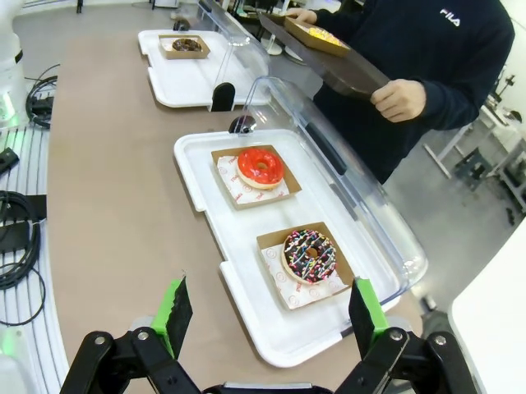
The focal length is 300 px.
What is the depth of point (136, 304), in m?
0.379
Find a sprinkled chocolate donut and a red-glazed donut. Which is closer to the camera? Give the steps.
Sprinkled chocolate donut: at (309, 252), depth: about 47.4 cm
Red-glazed donut: at (260, 168), depth: about 56.7 cm
Comparison: 47.4 < 56.7
Answer: sprinkled chocolate donut
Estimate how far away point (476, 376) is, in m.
0.482
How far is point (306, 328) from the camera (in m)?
0.426
